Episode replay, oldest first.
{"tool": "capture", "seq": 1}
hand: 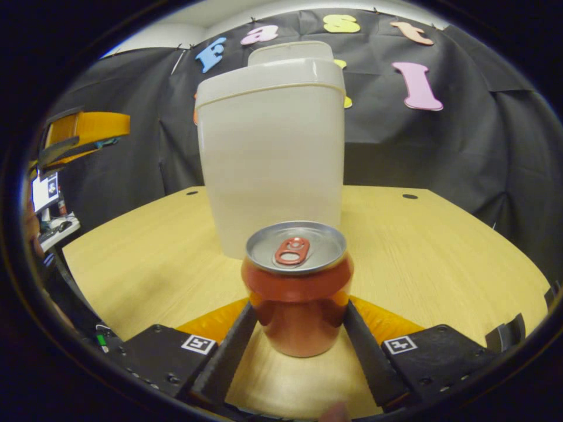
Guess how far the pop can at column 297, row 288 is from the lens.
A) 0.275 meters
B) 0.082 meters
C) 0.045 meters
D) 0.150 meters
B) 0.082 meters
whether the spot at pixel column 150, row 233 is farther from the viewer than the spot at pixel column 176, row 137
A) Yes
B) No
B) No
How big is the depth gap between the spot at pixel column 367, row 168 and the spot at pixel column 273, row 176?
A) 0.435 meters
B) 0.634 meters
A) 0.435 meters
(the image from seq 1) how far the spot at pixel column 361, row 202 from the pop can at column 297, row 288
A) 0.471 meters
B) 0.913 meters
A) 0.471 meters
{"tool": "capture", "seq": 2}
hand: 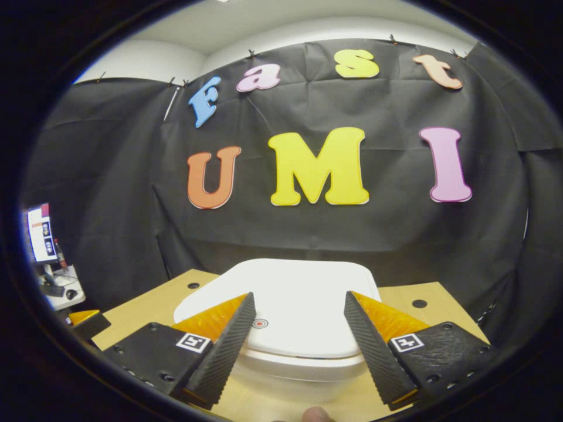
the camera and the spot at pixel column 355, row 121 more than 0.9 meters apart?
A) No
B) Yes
A) No
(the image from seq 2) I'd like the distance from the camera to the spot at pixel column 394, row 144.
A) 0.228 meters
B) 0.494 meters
B) 0.494 meters
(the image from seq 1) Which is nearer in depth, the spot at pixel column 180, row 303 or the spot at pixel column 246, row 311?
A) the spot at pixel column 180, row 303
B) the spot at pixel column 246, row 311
B) the spot at pixel column 246, row 311
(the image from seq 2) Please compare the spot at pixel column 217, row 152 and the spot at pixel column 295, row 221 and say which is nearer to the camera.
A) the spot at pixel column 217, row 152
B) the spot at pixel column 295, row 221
B) the spot at pixel column 295, row 221
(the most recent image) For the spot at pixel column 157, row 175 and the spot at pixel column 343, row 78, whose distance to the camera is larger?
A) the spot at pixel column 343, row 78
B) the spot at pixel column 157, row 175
B) the spot at pixel column 157, row 175
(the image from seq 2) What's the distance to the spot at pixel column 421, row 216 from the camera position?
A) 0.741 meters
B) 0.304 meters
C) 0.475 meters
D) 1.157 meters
C) 0.475 meters
